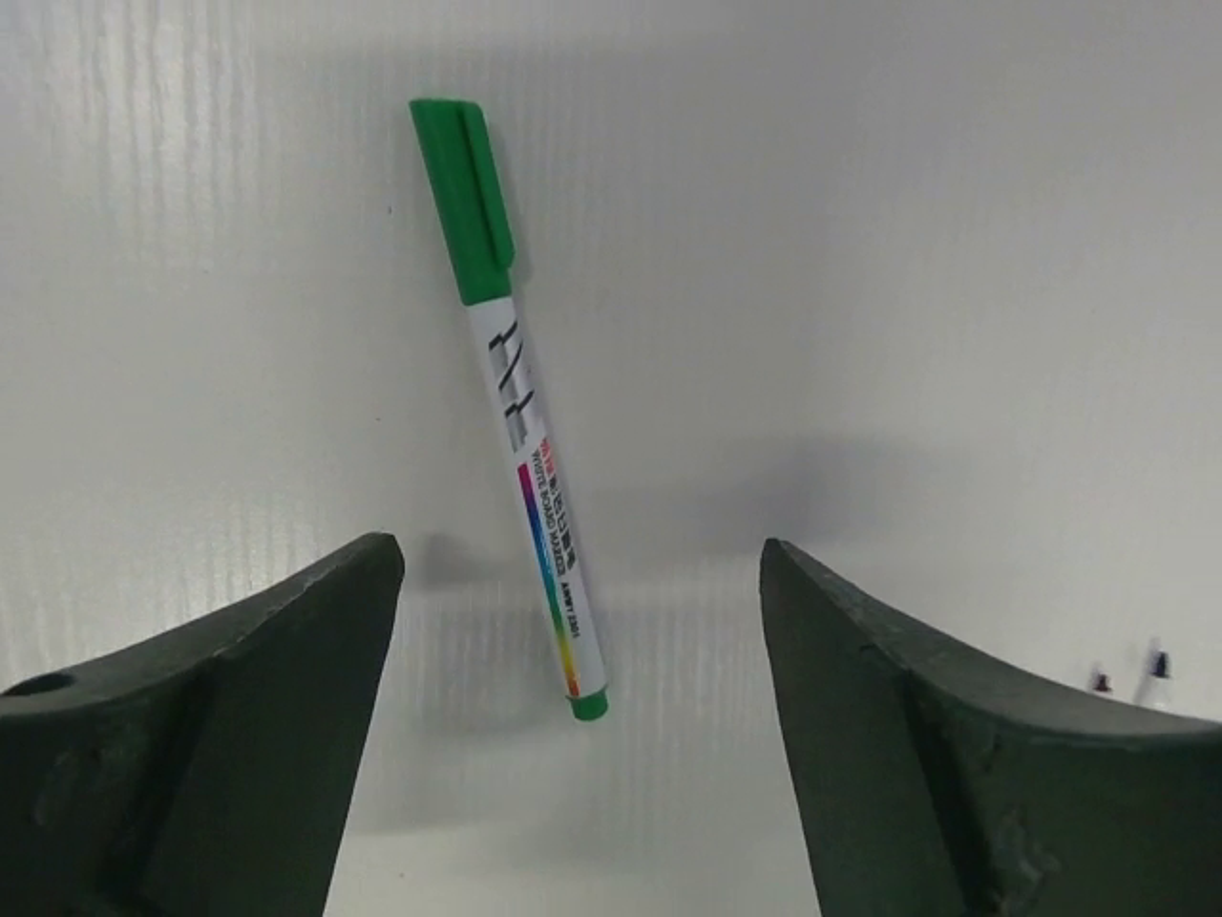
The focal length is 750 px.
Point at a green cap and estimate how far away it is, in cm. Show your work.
Location: (451, 128)
Edge pixels: (444, 100), (494, 299)
Span in the image = √((494 − 444)² + (299 − 100)²) = 205 px
Actual span ≈ 3.9 cm
Depth = focal length × actual span / span in the image = 750 × 3.9 / 205 = 14.3 cm
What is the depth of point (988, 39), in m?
0.17
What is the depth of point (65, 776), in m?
0.06
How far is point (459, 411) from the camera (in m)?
0.17
